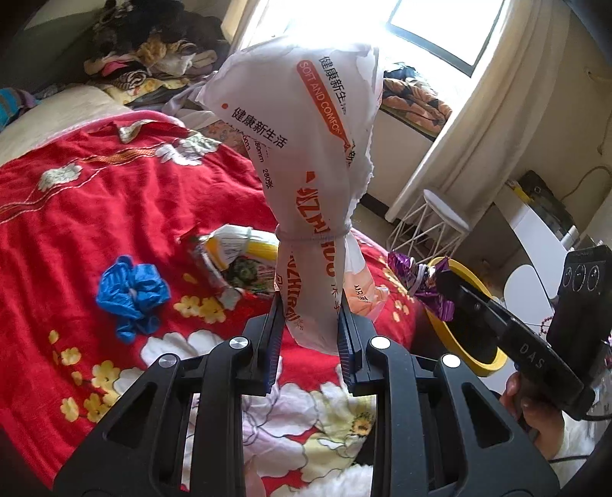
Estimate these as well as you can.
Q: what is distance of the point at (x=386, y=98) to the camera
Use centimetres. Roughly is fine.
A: Looks like 114 centimetres.
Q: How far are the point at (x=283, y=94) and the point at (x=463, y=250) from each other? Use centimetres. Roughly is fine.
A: I get 162 centimetres.
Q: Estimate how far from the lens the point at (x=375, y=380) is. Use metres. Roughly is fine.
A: 0.06 metres or so.
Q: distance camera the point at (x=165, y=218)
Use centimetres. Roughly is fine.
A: The camera is 27 centimetres from the point at (x=165, y=218).
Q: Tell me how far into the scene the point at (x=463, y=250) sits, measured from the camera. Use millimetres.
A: Depth: 1299 millimetres.
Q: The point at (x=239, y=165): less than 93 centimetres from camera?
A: Yes
